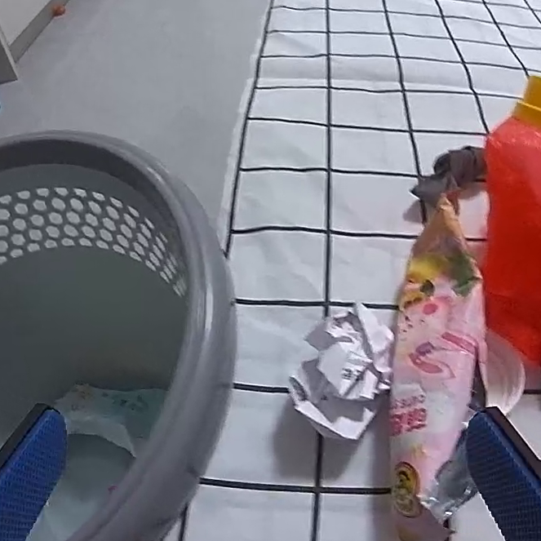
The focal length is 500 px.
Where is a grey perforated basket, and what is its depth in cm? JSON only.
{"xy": [6, 344], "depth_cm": 35.9}
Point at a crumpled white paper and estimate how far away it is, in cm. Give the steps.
Location: (345, 369)
Edge pixels: (312, 357), (388, 388)
Size in pixels = sqrt((388 - 312)**2 + (388 - 357)**2) = 82 px
Real size ~ 2.9 cm
Distance from the camera = focal length * real size / size in pixels = 500 * 2.9 / 82 = 17.7 cm
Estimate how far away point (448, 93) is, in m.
0.289
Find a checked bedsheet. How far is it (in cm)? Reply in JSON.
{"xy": [431, 50], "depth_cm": 31.9}
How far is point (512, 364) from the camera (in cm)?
17.5
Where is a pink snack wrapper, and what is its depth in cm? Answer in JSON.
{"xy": [431, 377], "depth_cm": 15.6}
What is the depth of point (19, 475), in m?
0.085
